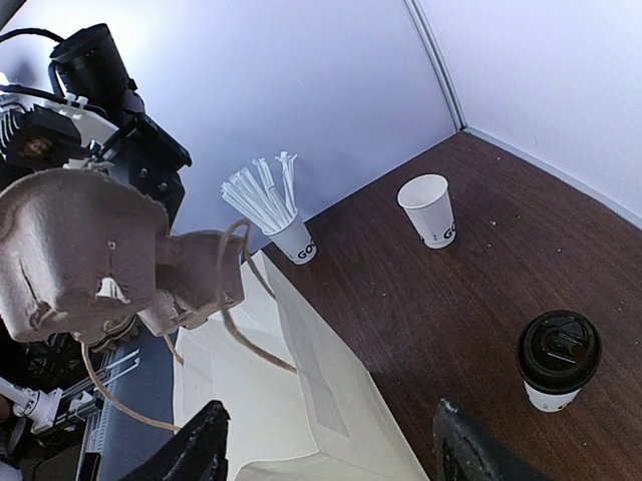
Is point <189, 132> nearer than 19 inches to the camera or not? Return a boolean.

False

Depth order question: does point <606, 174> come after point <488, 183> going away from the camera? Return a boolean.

False

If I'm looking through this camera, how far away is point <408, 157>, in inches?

36.7 inches

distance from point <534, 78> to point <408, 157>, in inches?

18.0 inches

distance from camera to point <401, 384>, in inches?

17.2 inches

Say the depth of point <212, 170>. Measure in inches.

32.2 inches

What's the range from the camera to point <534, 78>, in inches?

19.9 inches

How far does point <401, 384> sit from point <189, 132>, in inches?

27.9 inches

